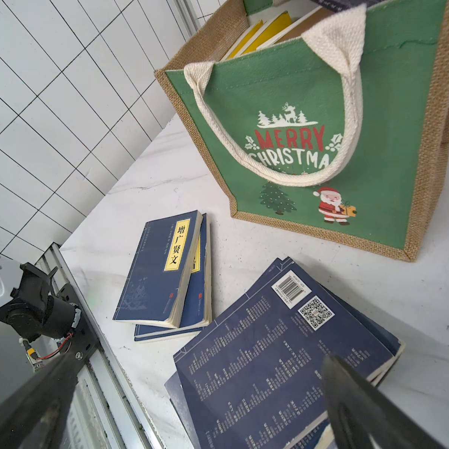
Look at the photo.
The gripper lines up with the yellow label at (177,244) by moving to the left.
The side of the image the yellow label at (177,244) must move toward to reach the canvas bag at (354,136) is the right.
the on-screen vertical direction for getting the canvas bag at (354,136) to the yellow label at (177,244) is down
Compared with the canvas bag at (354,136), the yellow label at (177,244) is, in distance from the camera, farther.
